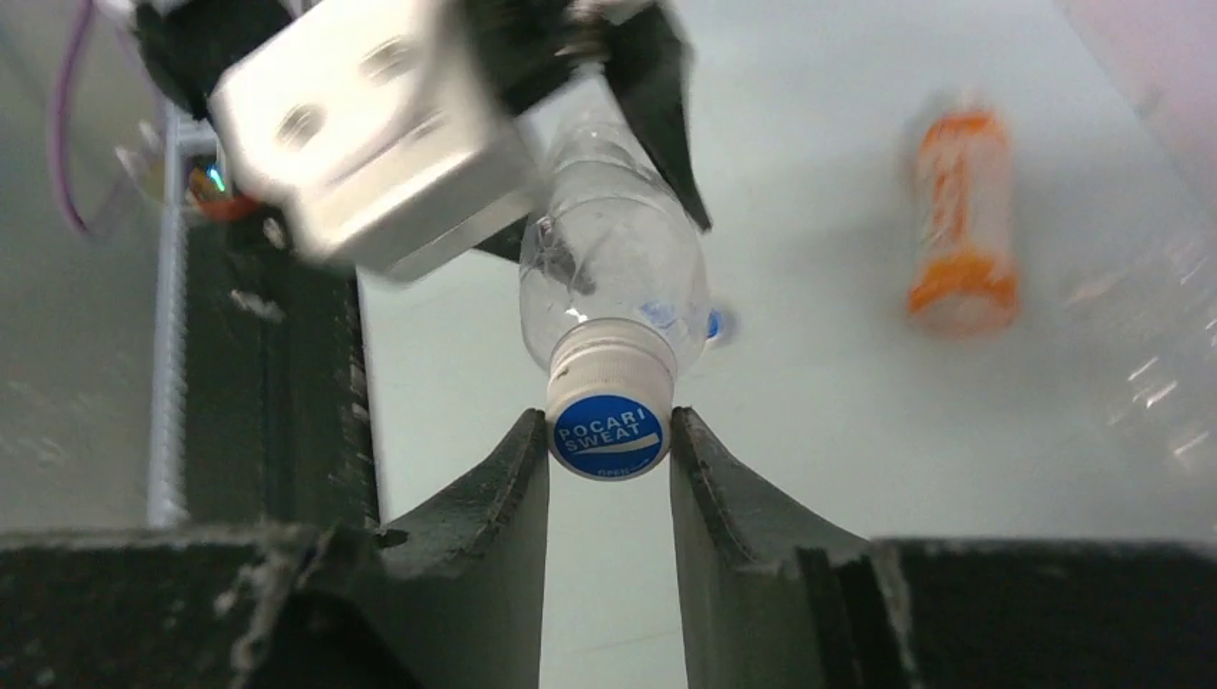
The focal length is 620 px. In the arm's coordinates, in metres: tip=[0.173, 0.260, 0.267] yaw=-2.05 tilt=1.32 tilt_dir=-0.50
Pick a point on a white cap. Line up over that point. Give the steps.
White cap: at (610, 391)
Spot straight below the gripper: (610, 419)
Error right in the image ≈ -0.001 m
Error up in the image ≈ 0.000 m
Image right, in the arm's axes = (cos(yaw), sin(yaw)) = (cos(-2.05), sin(-2.05)) = (-0.461, -0.887)
Image up, in the arm's axes = (-sin(yaw), cos(yaw)) = (0.887, -0.461)
Move = error right × image right + error up × image up = -0.001 × (-0.461, -0.887) + 0.000 × (0.887, -0.461) = (0.000, 0.001) m
Goal = tip + move = (0.173, 0.260) + (0.000, 0.001) = (0.173, 0.261) m
Length of the move = √(0.000² + 0.001²) = 0.001 m
Lined up before the move (within 0.02 m)? 0.001 < 0.02, so yes
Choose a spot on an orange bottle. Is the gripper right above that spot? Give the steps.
Orange bottle: at (965, 283)
Spot straight below the gripper: (610, 419)
Error right in the image ≈ 0.244 m
Error up in the image ≈ 0.159 m
Image right, in the arm's axes = (cos(yaw), sin(yaw)) = (cos(-2.05), sin(-2.05)) = (-0.461, -0.887)
Image up, in the arm's axes = (-sin(yaw), cos(yaw)) = (0.887, -0.461)
Move = error right × image right + error up × image up = 0.244 × (-0.461, -0.887) + 0.159 × (0.887, -0.461) = (0.029, -0.290) m
Goal = tip + move = (0.173, 0.260) + (0.029, -0.290) = (0.202, -0.030) m
Length of the move = √(0.029² + (-0.290)²) = 0.291 m
Lined up (within 0.02 m)? 0.291 ≥ 0.02, so no
